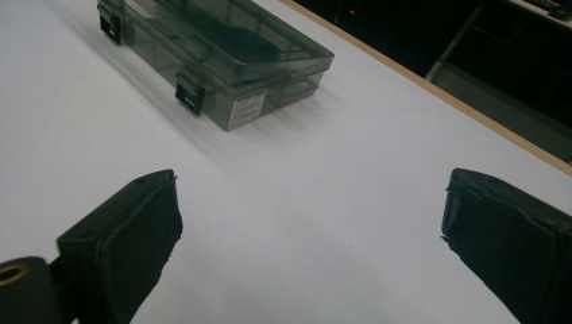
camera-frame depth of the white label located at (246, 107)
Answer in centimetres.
About 22.7 centimetres from the camera.
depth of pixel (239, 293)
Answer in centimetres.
About 15.1 centimetres from the camera.
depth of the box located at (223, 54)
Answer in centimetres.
About 19.6 centimetres from the camera.
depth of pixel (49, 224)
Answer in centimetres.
About 14.7 centimetres from the camera.
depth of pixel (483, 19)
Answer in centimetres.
About 138.4 centimetres from the camera.
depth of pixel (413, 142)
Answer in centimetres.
About 30.8 centimetres from the camera.
